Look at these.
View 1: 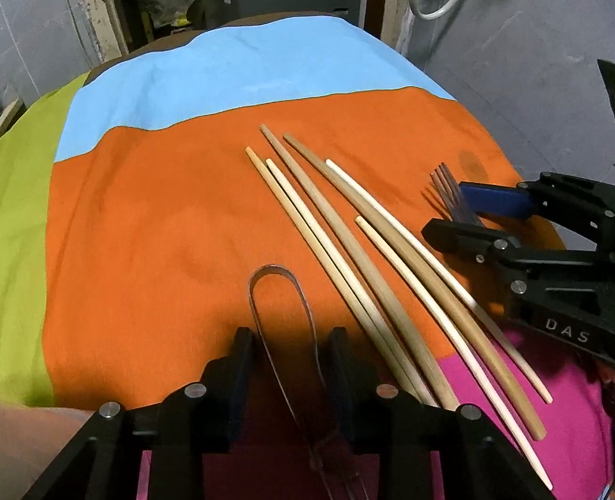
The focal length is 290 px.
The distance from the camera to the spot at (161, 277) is 12.6 centimetres.
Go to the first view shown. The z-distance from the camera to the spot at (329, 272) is 13.3 centimetres.
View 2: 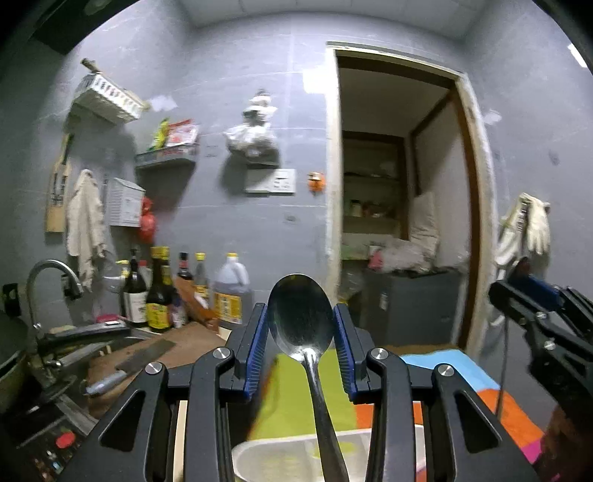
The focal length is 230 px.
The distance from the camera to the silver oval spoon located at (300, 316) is 11.5 centimetres.
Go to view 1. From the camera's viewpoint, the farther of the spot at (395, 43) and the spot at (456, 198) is the spot at (395, 43).
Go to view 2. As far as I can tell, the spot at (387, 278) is 119.0 centimetres from the camera.
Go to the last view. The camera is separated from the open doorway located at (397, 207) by 201.3 centimetres.
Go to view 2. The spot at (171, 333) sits 54.4 centimetres from the camera.
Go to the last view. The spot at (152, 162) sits 70.3 centimetres from the camera.
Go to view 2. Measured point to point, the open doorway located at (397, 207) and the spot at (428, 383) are 218.5 centimetres apart.
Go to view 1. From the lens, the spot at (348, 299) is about 12.7 centimetres away.
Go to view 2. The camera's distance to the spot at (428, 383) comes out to 6.1 centimetres.
